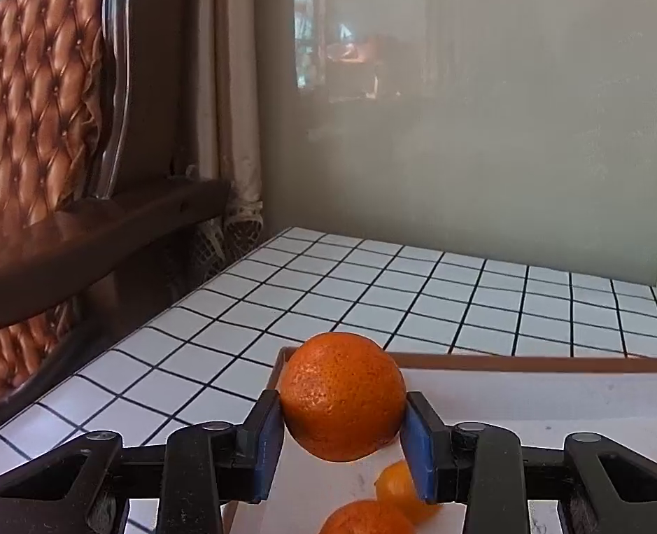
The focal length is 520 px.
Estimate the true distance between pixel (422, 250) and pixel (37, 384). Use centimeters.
around 43.5 cm
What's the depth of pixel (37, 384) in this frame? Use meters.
around 0.444 m
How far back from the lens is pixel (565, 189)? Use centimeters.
around 54.2 cm
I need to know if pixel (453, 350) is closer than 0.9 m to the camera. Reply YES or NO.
YES
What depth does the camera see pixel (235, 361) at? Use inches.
around 14.9 in
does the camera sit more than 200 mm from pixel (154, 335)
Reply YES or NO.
YES
